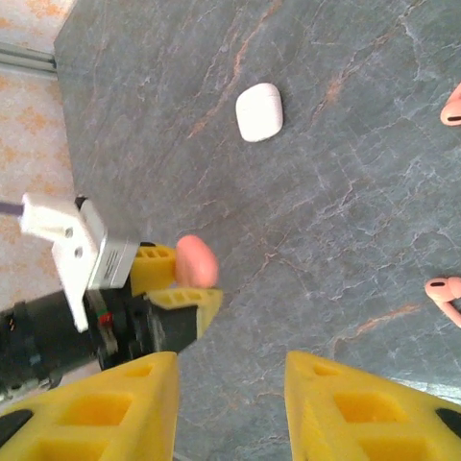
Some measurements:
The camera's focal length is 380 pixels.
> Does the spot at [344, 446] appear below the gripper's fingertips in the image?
yes
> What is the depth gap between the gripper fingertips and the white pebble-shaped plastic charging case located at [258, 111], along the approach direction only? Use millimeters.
257 mm
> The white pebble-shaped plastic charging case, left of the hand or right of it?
right
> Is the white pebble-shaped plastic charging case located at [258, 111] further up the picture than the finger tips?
yes
